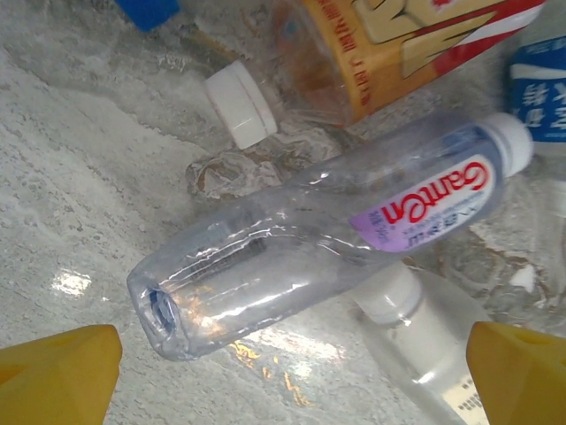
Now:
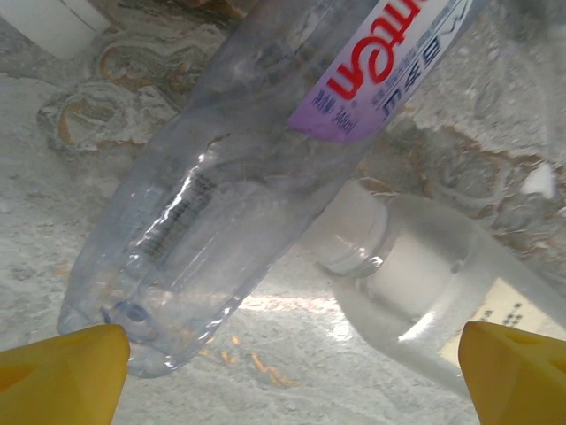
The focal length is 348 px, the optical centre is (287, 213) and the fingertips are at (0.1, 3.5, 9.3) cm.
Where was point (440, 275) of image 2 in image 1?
[445, 342]
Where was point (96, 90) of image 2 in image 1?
[232, 158]
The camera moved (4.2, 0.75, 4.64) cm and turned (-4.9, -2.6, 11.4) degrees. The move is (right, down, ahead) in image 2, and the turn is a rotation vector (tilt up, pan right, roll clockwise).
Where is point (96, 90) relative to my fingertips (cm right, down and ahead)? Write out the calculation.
Same point in image 1: (232, 158)
Lens distortion: small
Corrected for the turn = (232, 158) rotated by (4.9, 2.6, -11.4) degrees = (234, 138)
Parallax in x = 234 − 96 = 138 px
Pixels from centre = 234 − 287 = -53 px
Depth = (focal length × move right − pixels from centre × move ahead) ÷ parallax = (348 × 4.2 − (-53) × 4.64) ÷ 138 = (1461.6 − (-245.92)) ÷ 138 = 1707.52 ÷ 138 = 12.4 cm
Right of the camera = (x − centre x) × depth ÷ focal length = (96 − 287) × 12.4 ÷ 348 = -6.8 cm
Down from the camera = (y − centre y) × depth ÷ focal length = (90 − 213) × 12.4 ÷ 348 = -4.4 cm
From the fingertips = (right, down, depth) − fingertips = (-6.8, -4.4, 12.4) − (0.1, 3.5, 9.3) = (-6.9, -7.9, 3.1) cm
Would closing now pinch that exact spot? no
